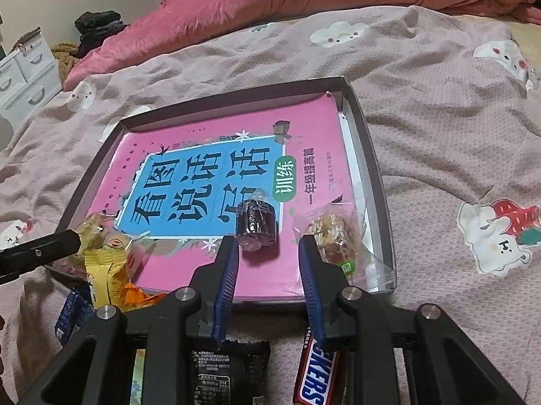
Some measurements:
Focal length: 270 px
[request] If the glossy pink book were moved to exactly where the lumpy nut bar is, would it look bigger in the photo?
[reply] yes
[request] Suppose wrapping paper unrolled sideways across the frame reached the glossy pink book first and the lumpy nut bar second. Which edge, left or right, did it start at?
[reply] left
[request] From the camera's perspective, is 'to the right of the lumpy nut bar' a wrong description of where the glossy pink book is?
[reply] yes
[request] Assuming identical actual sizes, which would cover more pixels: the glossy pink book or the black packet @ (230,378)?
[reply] the black packet
